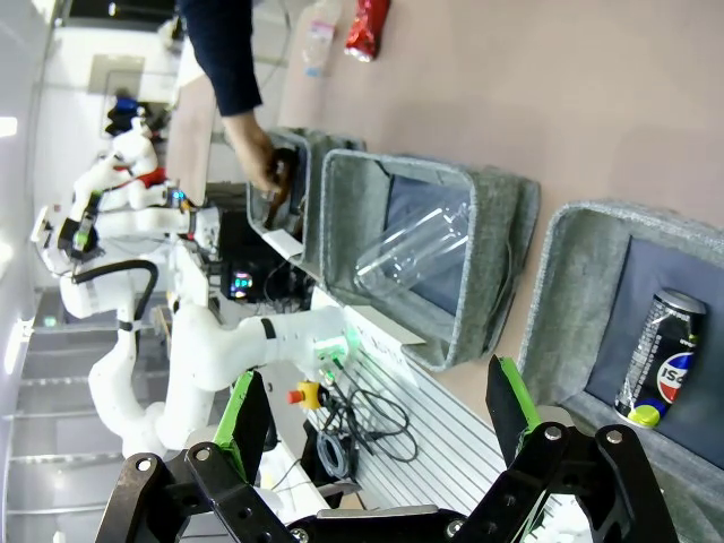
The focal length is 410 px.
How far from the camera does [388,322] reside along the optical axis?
1.822 ft

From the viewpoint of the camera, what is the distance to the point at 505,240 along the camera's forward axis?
408 mm

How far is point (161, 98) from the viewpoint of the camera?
15.188 ft

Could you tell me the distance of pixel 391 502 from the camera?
884 mm

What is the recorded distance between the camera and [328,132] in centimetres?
78.3

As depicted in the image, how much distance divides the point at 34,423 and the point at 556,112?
13.774 feet

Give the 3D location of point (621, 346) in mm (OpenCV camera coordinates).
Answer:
(249, 64, 339)

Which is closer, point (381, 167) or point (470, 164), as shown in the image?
point (470, 164)

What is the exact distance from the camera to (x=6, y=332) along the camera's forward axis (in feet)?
10.270

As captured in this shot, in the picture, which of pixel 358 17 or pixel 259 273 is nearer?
pixel 358 17

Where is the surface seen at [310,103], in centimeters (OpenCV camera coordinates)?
(-11.3, -38.3, 84.0)

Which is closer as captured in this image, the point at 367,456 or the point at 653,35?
the point at 653,35

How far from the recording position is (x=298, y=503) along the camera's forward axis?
1040 mm

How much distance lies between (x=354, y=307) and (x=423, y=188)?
0.633 feet

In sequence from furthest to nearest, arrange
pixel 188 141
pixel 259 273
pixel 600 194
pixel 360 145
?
pixel 259 273 → pixel 188 141 → pixel 360 145 → pixel 600 194

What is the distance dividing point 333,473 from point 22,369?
413.5cm

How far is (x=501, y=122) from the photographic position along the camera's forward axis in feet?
1.484

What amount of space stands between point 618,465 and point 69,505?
3.486 metres

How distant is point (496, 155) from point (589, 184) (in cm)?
13.0

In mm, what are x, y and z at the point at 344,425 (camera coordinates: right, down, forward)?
(-45, 372, 1005)

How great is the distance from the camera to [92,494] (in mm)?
2370

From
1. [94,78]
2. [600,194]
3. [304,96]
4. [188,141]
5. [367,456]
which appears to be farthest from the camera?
[94,78]

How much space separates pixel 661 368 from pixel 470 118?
37.1 cm
